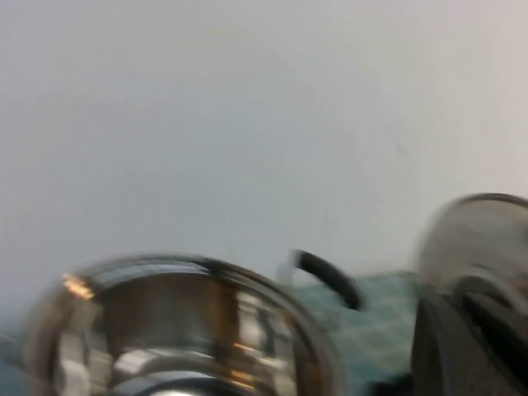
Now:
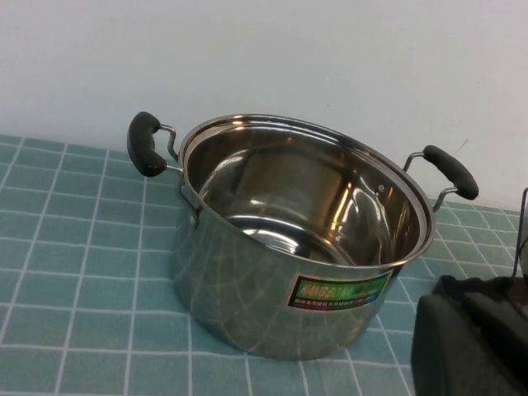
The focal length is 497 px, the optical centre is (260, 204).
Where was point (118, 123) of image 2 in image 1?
out of view
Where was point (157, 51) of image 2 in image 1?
out of view
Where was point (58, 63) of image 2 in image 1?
out of view
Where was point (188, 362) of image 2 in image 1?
out of view
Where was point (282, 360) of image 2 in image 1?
out of view
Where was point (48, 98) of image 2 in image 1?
out of view
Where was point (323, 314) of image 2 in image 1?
out of view
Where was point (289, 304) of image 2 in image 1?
out of view
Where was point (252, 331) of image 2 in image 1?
out of view
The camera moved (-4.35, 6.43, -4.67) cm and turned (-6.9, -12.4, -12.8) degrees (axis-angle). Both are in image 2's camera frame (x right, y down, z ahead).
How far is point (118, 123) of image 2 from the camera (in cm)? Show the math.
Same point in image 1: out of view, so can't triangulate
Depth by eye: about 66.1 cm
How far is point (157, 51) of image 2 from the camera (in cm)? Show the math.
Same point in image 1: out of view, so can't triangulate
Depth by eye: about 60.6 cm
